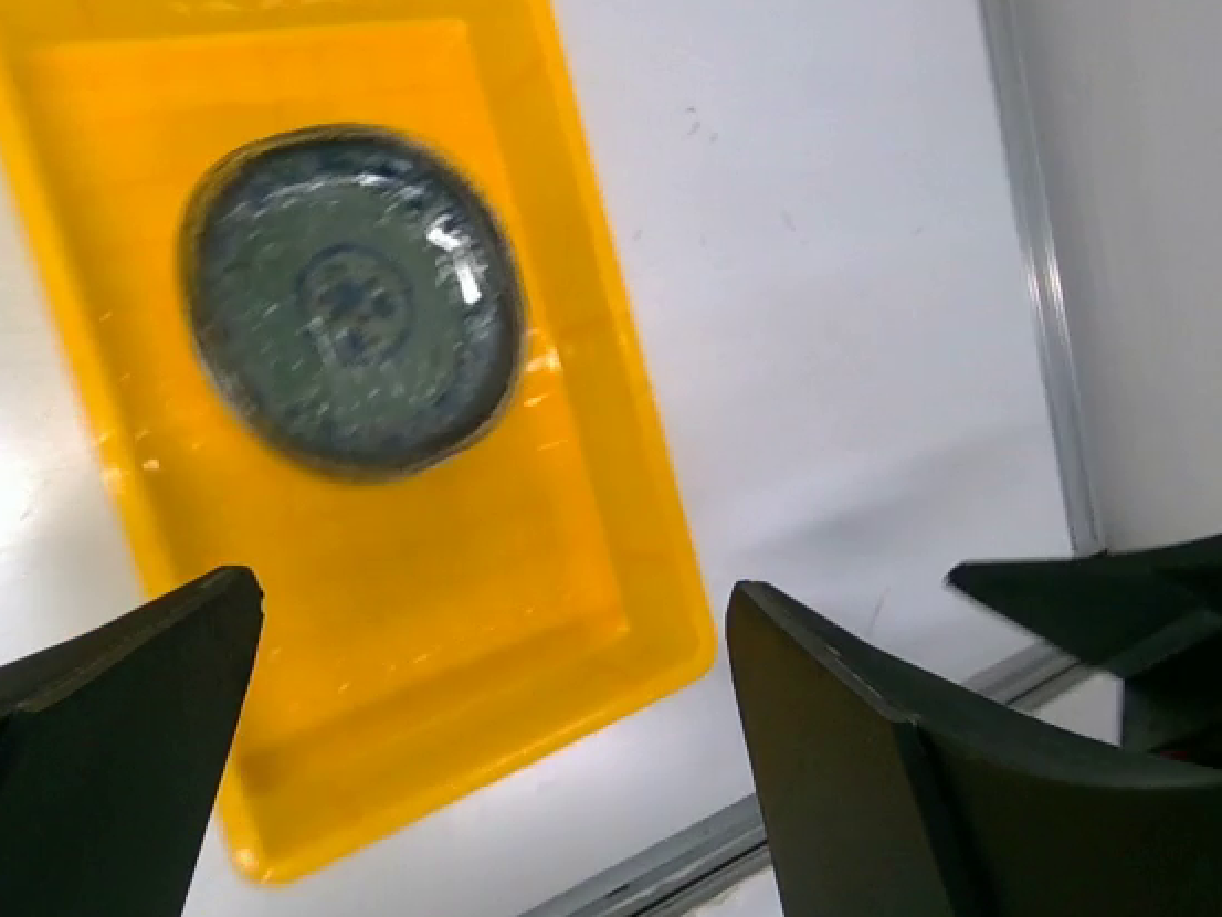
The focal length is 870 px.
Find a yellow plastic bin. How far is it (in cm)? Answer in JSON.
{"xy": [476, 608], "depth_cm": 44.4}
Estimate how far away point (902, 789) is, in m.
0.080
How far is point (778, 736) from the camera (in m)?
0.119
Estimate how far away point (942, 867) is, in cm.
7.3
